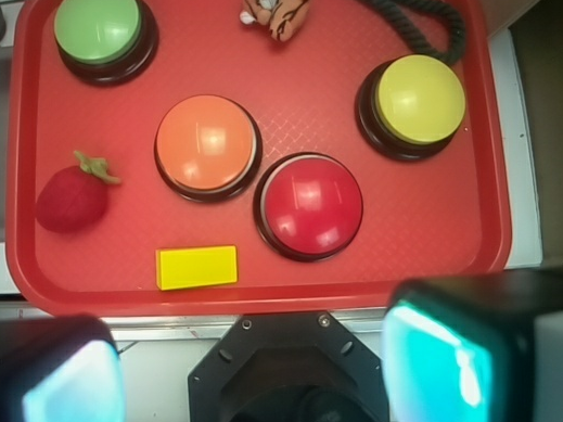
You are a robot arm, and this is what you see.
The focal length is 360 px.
Input: At which pixel can you see a green button, and how far away, in inches? Return JSON.
Output: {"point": [98, 23], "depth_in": 10.2}
Input: If I'm looking through this camera, how far away is the small toy tiger, in inches? Return JSON.
Output: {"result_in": 11.1}
Input: Let me know the depth of the red plush strawberry. In inches, please. Return JSON.
Output: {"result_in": 9.9}
Input: How far into the scene is the spot at pixel (443,107), counting from the camera, in inches? Return JSON.
Output: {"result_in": 11.0}
